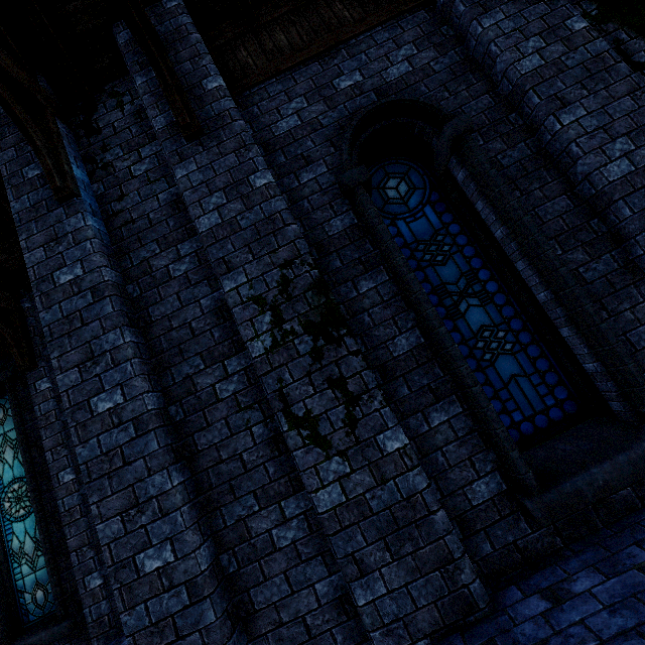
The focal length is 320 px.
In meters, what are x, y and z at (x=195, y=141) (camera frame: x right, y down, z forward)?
(-1.46, -2.08, 3.70)

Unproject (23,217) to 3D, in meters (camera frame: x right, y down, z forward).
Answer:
(-3.44, -1.21, 3.72)

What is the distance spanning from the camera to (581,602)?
224 centimetres

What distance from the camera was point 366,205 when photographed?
3338 millimetres

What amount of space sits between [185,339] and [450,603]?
3374 mm

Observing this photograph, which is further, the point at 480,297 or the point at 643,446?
the point at 480,297

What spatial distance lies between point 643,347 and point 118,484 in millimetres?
5093

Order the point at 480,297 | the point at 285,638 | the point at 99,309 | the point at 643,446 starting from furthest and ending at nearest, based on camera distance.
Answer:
the point at 480,297, the point at 99,309, the point at 285,638, the point at 643,446

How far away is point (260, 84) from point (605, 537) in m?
5.95

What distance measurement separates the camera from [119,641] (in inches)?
212

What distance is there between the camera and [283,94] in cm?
406

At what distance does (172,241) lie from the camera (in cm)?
379

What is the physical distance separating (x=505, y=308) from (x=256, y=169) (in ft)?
10.5

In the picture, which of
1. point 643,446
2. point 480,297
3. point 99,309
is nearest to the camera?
point 643,446

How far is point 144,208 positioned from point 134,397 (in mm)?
2286

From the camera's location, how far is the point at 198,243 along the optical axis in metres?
3.75

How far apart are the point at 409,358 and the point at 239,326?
1736mm

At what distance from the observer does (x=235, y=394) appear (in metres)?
3.35

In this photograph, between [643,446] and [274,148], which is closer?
[643,446]

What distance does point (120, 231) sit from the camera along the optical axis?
3891mm

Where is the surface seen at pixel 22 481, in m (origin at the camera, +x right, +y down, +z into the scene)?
(-6.39, 3.38, 6.88)

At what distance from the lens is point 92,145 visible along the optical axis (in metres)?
4.20

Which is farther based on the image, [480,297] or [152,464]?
[480,297]
